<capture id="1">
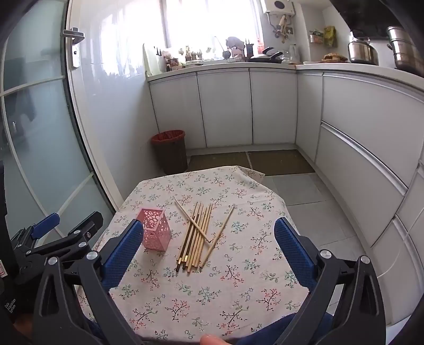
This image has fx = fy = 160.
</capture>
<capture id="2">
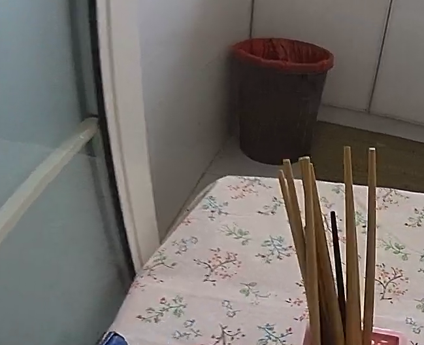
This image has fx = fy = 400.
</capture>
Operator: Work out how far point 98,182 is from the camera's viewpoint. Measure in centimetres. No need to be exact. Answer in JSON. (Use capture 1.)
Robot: {"result_cm": 51}
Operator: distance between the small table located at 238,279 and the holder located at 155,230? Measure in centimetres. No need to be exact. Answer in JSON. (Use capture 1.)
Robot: {"result_cm": 23}
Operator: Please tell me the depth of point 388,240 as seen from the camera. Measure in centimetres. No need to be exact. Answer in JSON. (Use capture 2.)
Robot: {"result_cm": 48}
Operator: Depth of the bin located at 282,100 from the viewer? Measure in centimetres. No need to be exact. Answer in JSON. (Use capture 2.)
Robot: {"result_cm": 99}
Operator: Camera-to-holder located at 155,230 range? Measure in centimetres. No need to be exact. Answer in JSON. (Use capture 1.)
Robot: {"result_cm": 36}
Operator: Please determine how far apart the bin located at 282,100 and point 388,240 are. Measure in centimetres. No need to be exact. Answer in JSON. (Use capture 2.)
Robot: {"result_cm": 58}
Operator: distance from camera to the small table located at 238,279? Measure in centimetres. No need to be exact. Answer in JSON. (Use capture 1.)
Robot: {"result_cm": 32}
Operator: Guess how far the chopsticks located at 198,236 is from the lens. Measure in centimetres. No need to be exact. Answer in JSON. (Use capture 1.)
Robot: {"result_cm": 44}
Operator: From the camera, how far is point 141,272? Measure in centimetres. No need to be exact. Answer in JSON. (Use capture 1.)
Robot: {"result_cm": 35}
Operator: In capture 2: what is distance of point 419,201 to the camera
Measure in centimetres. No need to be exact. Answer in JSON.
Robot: {"result_cm": 53}
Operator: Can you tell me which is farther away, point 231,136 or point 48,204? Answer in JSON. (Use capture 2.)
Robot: {"result": "point 231,136"}
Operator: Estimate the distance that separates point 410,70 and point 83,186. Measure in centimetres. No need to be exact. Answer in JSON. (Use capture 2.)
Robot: {"result_cm": 105}
